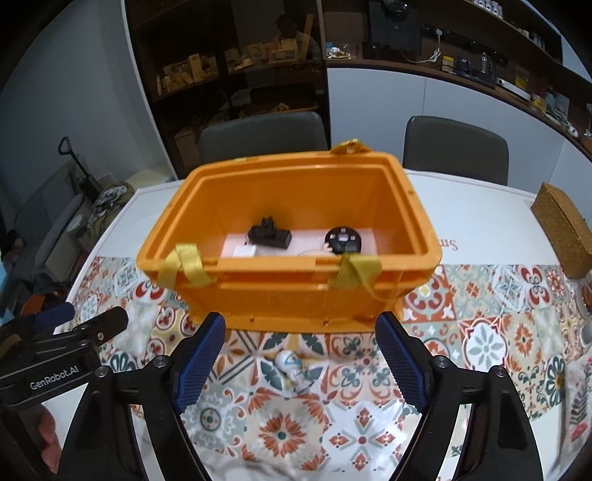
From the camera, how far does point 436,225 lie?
377 mm

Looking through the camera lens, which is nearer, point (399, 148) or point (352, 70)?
point (352, 70)

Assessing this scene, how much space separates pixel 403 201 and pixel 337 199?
0.120 m

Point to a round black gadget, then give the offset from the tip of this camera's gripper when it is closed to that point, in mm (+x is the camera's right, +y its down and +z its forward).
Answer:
(342, 240), offset (61, -58, 196)

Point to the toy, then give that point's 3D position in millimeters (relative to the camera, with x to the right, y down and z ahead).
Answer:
(293, 370), at (-7, 127, 229)

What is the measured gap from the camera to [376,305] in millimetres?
235

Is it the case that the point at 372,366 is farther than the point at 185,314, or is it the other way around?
the point at 185,314

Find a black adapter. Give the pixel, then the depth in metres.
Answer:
(269, 235), 0.349 metres

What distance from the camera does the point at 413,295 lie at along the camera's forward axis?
0.297 m

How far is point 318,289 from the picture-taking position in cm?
19.0

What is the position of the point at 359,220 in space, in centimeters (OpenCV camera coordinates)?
(9.6, -5.5, 35.5)

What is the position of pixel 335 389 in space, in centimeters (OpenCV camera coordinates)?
(4.3, 15.8, 23.2)

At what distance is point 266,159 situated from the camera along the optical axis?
0.292m

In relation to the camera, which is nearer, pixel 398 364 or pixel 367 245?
pixel 398 364

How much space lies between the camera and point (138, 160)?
1.317 m

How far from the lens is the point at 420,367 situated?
7.0cm

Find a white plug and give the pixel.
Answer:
[244, 251]

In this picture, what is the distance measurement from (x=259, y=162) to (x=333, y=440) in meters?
0.362

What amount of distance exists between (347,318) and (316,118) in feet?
1.686

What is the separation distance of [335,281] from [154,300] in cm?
33.1

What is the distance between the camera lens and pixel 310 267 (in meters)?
0.169
